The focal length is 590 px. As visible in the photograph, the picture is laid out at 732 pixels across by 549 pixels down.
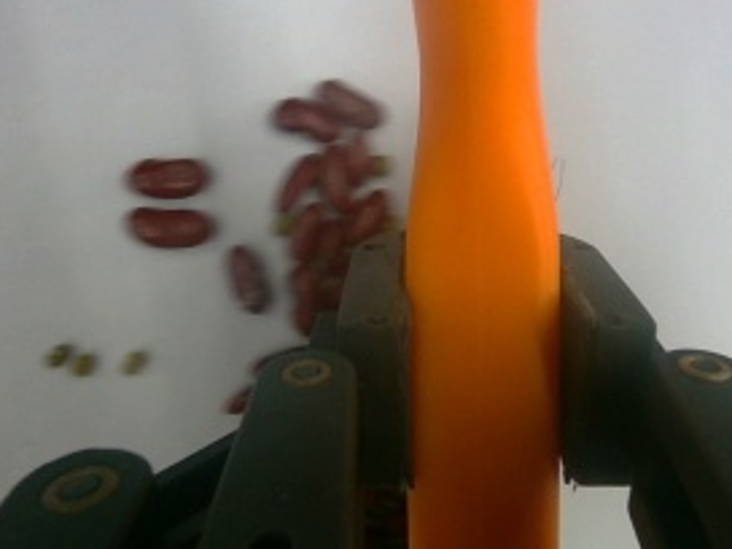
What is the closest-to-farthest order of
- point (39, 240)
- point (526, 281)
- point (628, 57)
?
point (526, 281) → point (39, 240) → point (628, 57)

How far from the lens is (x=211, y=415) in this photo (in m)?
0.142

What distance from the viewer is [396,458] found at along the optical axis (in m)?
0.073

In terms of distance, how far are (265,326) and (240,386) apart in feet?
0.050

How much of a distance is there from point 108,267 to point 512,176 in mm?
99

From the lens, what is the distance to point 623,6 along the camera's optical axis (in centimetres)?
19.3

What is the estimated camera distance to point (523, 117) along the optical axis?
0.071 meters

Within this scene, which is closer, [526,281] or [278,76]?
[526,281]

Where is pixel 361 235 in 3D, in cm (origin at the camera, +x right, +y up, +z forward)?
(-0.1, 1.0, 15.7)

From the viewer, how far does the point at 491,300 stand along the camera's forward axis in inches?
2.89

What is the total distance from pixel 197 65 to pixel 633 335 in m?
0.119

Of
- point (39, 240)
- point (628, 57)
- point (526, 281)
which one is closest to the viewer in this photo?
point (526, 281)

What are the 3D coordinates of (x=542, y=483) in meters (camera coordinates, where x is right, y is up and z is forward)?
(0.024, -0.028, 0.076)

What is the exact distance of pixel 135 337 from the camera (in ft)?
0.449

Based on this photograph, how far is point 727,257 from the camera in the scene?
0.208 meters

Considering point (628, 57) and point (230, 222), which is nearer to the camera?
point (230, 222)

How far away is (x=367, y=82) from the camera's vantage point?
0.159 meters

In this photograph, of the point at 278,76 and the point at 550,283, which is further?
the point at 278,76

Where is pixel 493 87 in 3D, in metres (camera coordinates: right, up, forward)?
(0.015, 0.022, 0.069)

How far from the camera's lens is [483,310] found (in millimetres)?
73

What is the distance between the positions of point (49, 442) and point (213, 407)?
0.110ft

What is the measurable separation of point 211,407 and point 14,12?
0.095 metres
